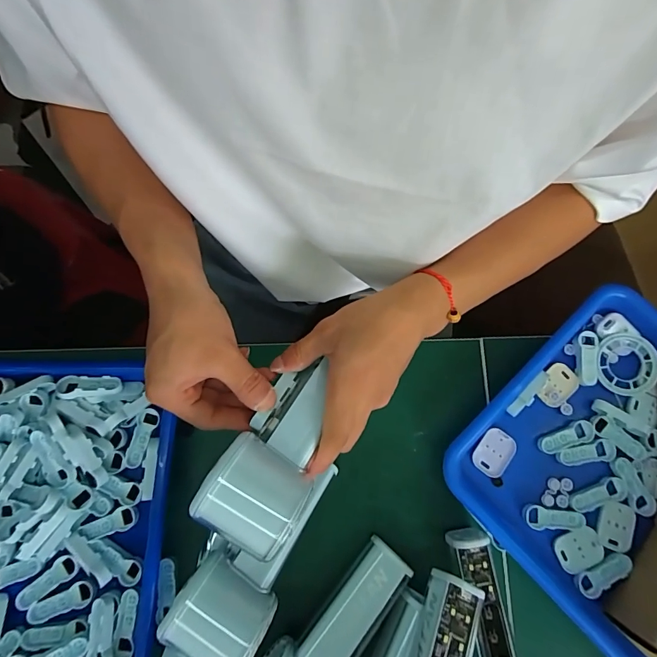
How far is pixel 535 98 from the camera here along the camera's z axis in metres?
0.169

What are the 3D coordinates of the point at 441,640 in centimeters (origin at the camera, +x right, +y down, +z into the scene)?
(7.5, 20.4, 26.1)

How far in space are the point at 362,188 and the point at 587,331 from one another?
0.916 feet

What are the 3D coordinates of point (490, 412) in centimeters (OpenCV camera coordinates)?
(14.3, 7.3, 34.3)

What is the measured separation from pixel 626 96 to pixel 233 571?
0.348m

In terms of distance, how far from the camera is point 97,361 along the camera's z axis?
36.5cm

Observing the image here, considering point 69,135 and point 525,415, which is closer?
point 69,135

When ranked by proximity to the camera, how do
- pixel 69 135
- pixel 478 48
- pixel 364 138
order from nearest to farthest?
pixel 478 48, pixel 364 138, pixel 69 135

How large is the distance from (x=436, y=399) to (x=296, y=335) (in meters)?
0.164

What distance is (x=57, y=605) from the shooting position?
0.322 m

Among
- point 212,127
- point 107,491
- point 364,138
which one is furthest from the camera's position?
point 107,491

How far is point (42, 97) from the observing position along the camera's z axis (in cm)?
27.3

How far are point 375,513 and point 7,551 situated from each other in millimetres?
298

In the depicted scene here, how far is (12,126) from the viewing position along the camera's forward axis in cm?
129.9

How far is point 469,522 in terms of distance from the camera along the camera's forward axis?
346 millimetres

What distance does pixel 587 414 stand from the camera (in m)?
0.361

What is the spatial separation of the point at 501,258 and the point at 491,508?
21.1 centimetres

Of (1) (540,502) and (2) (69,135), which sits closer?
(2) (69,135)

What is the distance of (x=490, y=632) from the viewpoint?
29.3 cm

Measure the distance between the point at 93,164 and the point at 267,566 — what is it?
31.7 centimetres

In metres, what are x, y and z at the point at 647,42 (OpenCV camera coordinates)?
(0.122, -0.110, 0.144)

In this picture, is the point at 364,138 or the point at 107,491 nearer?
the point at 364,138

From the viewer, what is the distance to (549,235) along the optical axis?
0.297m
